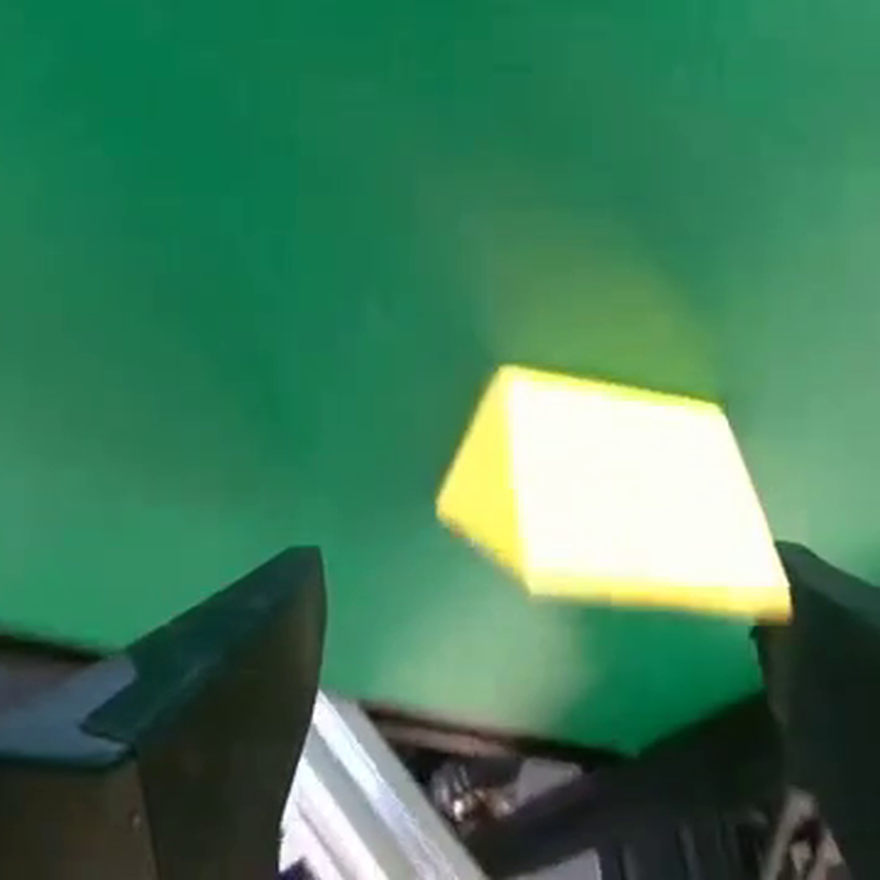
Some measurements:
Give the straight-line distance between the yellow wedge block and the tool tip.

20 mm

